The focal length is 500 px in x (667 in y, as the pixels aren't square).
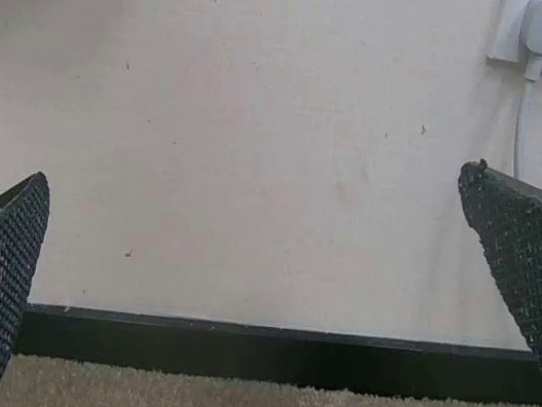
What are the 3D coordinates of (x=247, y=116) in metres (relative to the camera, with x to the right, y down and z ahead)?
(-0.022, -0.060, 0.451)

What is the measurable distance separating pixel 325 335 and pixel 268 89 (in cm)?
22.0

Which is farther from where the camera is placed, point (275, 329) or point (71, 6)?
point (275, 329)

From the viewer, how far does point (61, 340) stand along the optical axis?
0.535 meters

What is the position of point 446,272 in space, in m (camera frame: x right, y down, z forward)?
(0.176, 0.052, 0.531)

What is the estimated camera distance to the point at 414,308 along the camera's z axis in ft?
1.796

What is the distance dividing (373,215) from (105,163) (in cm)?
26.3

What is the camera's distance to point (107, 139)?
0.452 m

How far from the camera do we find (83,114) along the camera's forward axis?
1.445ft

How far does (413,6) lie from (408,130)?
85 millimetres

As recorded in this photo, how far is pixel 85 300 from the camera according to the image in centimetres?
52.5

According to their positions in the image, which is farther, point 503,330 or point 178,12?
point 503,330

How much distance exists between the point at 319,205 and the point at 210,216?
107 mm

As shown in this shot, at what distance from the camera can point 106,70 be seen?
1.393ft

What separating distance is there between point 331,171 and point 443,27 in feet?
0.439

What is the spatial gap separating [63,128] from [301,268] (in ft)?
0.848

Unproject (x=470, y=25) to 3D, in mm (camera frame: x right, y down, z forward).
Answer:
(164, -112, 427)

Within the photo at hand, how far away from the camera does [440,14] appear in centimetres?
42.2

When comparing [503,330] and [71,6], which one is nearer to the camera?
[71,6]

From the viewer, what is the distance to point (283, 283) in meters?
0.527

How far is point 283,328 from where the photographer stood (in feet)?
1.806
